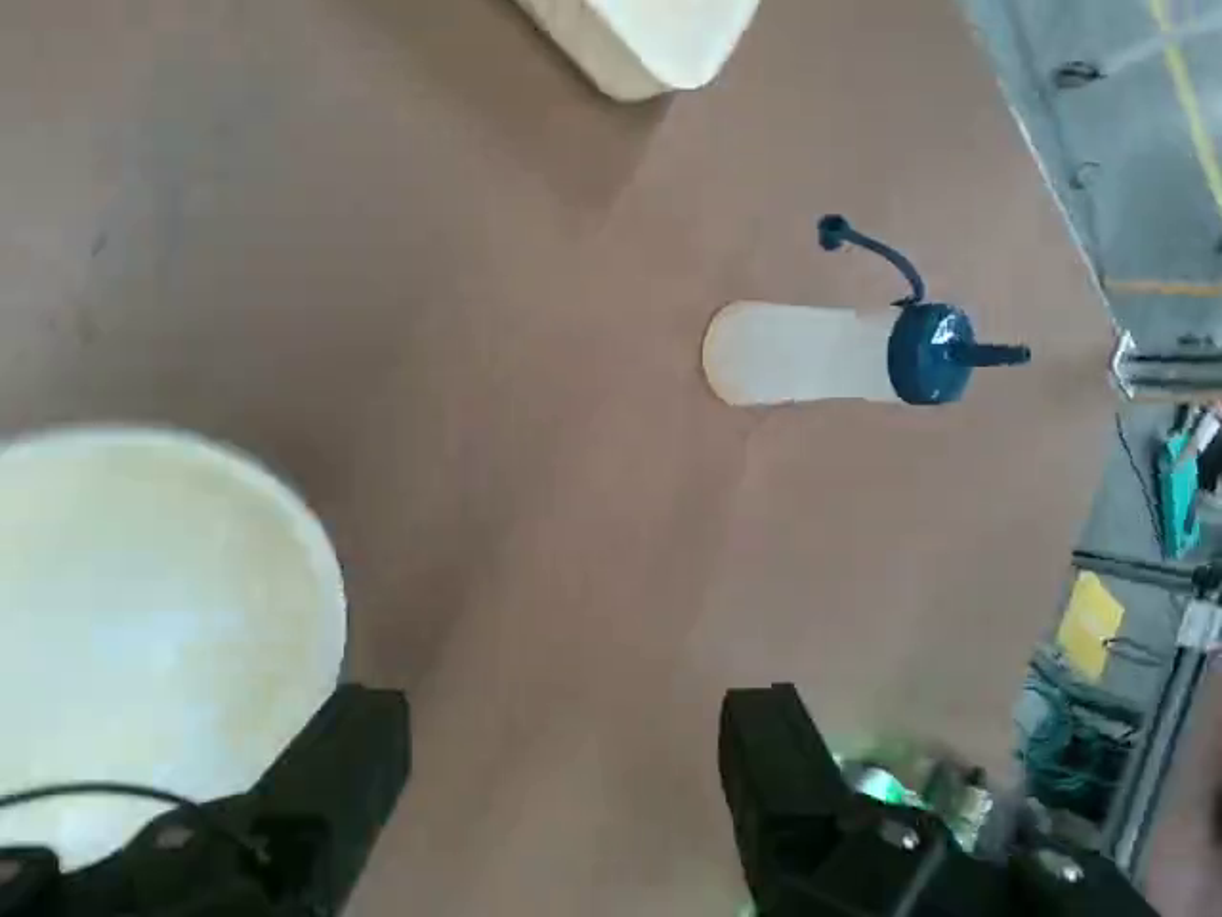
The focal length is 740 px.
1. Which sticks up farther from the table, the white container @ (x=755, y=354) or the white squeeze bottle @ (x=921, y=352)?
The white squeeze bottle.
